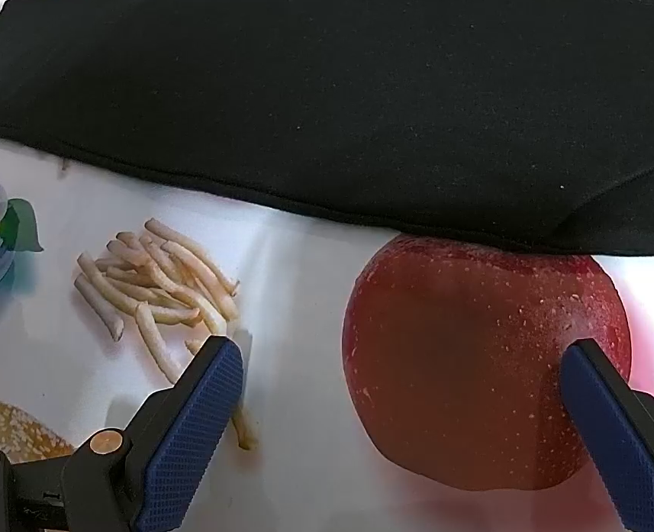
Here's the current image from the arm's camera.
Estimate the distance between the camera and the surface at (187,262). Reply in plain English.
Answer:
Depth: 14.8 centimeters.
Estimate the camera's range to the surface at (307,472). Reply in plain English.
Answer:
10.9 centimeters or so.
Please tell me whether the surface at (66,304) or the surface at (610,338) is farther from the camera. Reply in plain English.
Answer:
the surface at (66,304)
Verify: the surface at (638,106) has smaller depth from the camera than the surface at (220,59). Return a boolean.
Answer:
true
